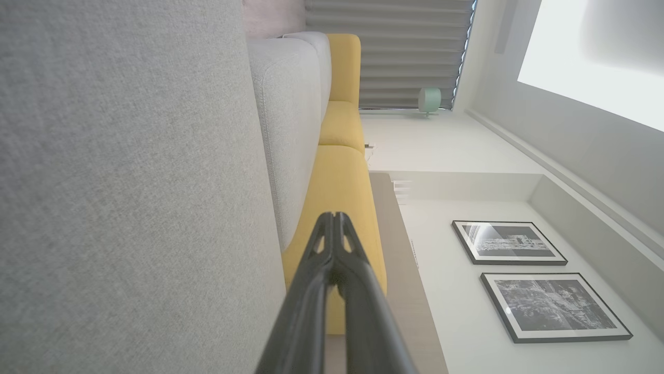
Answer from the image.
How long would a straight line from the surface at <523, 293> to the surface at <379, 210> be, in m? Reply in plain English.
The real-world distance between the surface at <523, 293> and the surface at <379, 210> is approximately 0.9 m.
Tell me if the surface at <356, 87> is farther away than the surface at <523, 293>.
yes
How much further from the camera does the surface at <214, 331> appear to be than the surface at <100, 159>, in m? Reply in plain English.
The depth of the surface at <214, 331> exceeds that of the surface at <100, 159> by 0.1 m.
